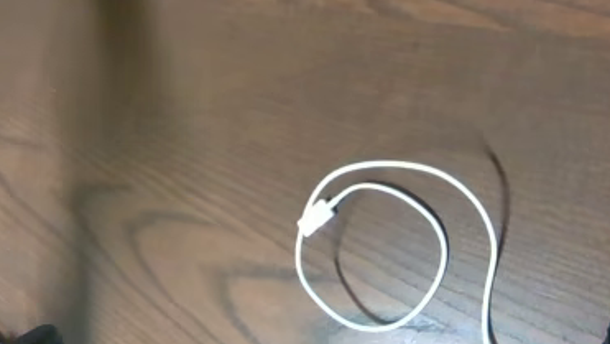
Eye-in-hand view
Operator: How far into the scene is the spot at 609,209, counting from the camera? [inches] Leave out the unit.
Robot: 10.7
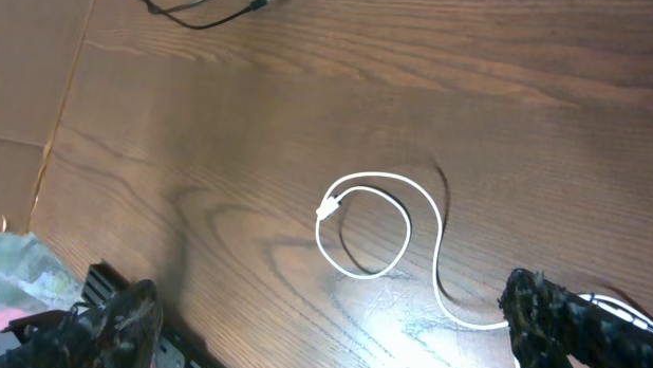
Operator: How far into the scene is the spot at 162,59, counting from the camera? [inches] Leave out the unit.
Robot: 23.4
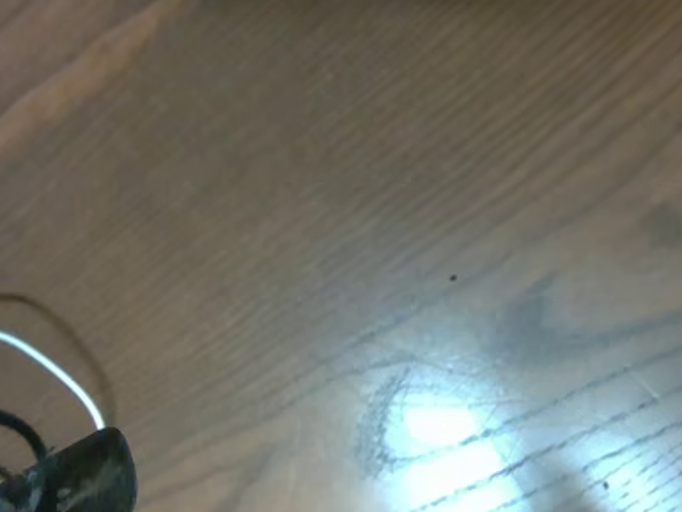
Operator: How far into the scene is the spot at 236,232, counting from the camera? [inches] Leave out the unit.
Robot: 10.6
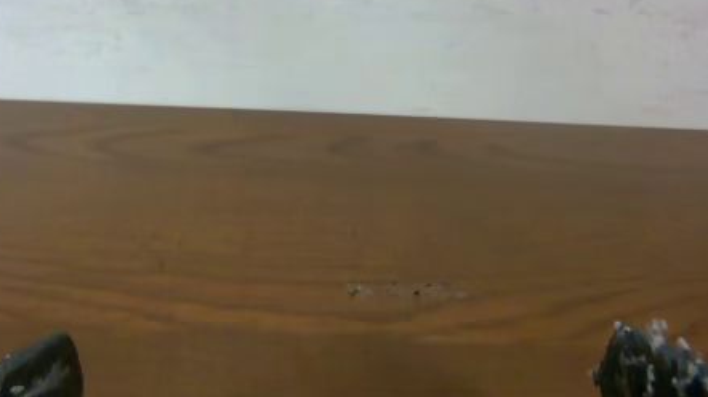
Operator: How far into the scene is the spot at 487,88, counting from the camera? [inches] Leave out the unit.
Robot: 23.7
